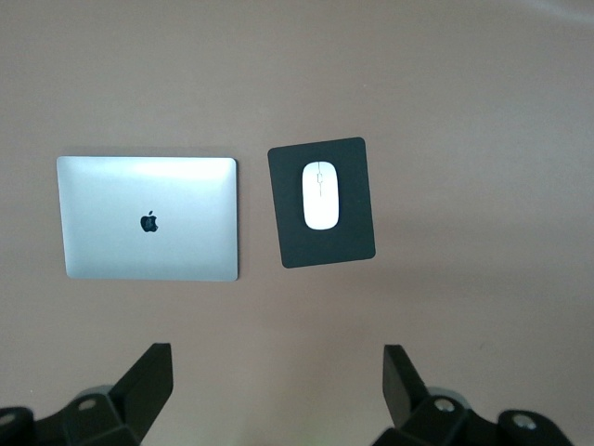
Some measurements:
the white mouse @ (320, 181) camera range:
58.9 centimetres
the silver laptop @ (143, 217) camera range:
61.3 centimetres
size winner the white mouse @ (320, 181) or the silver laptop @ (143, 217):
the silver laptop
